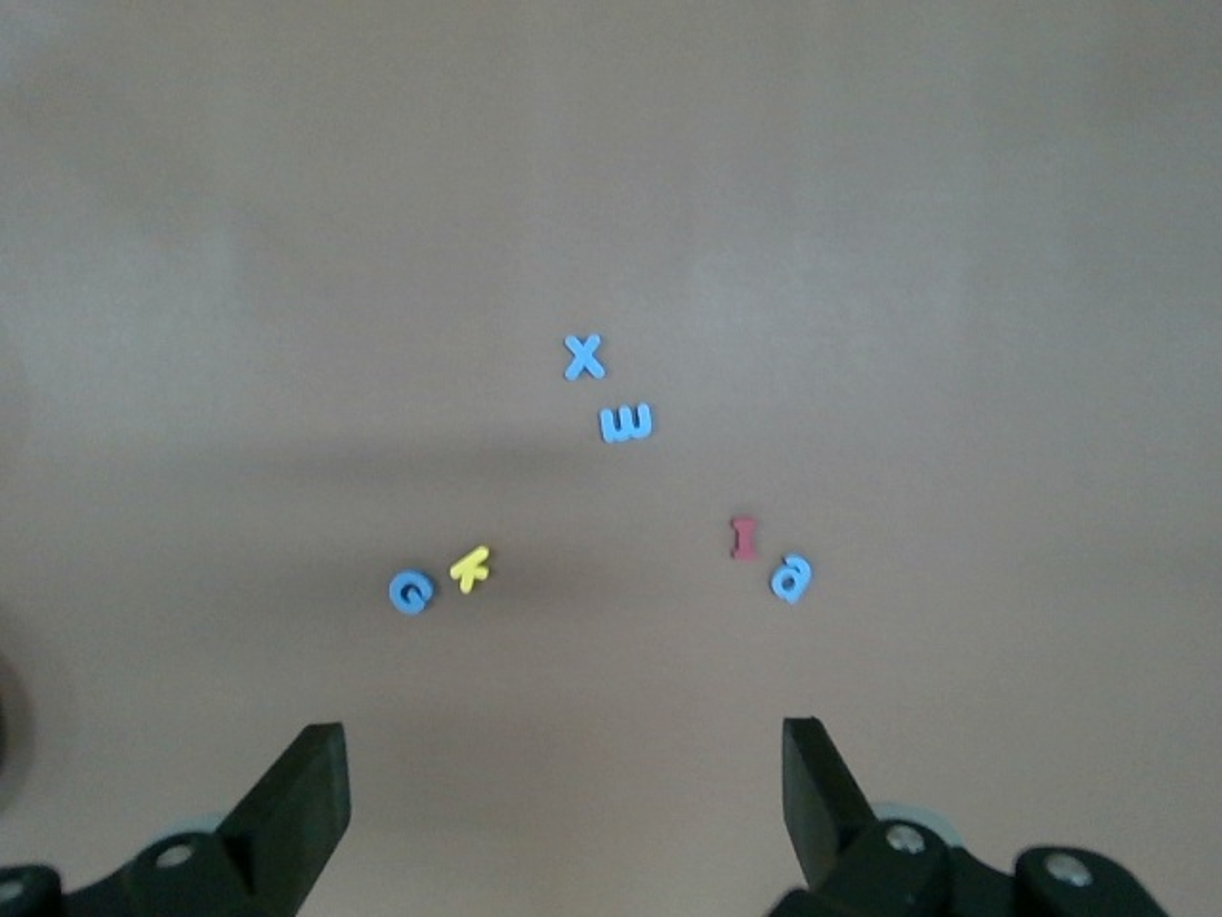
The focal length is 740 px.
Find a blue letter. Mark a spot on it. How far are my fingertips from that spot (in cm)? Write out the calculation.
Where the fingertips would meet: pixel (566, 730), depth ≈ 16.4 cm
Blue letter: pixel (795, 574), depth ≈ 55.9 cm
Forward = object depth − fingertip depth = 55.9 − 16.4 = 39.5 cm
Right of the fingertips ≈ 14.7 cm
Down from the fingertips ≈ 2.5 cm
Total distance = √(forward² + right² + down²) = √(39.5² + 14.7² + 2.5²) = 42.2 cm
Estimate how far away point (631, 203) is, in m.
0.537
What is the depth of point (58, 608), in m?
0.581
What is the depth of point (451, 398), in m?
0.555
